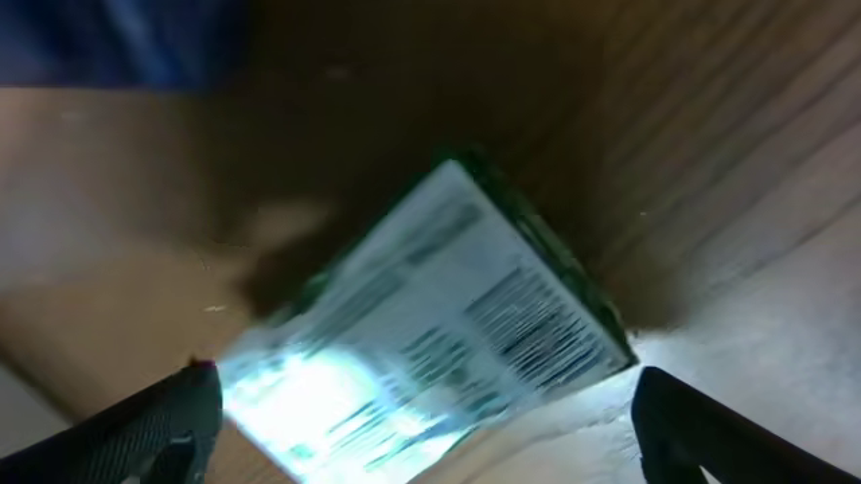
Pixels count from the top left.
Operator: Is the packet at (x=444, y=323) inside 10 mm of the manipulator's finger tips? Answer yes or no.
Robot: No
